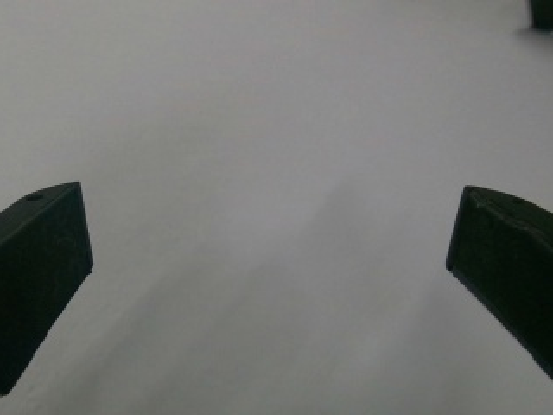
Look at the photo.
camera-to-pixel 315,161 distance (centimeters) = 16.2
Distance (pixel 111,185, pixel 315,161) (centimeters) = 8.5
distance camera to pixel 367,367 (centimeters) = 12.5
more distant of pixel 4,173 / pixel 140,78 = pixel 140,78
deeper of pixel 111,185 and pixel 514,99 = pixel 514,99
est. distance pixel 140,78 to pixel 4,173 (centimeters) = 7.3
pixel 66,89 distance from lens (centimeters) = 16.6
estimated 3D distance, pixel 367,367 to pixel 514,99 (centimeters) = 15.0
